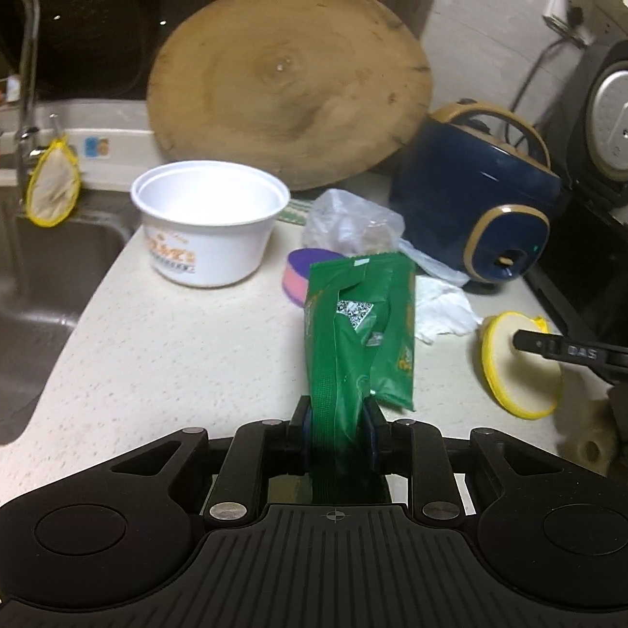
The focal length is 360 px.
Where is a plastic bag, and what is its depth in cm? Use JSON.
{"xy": [345, 223], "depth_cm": 35.6}
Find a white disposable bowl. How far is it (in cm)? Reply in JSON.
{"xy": [197, 223], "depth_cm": 25.1}
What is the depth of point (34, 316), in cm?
44.5
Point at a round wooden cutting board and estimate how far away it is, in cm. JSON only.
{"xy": [307, 92], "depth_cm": 41.4}
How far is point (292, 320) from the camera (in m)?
0.319
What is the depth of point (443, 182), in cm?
36.5
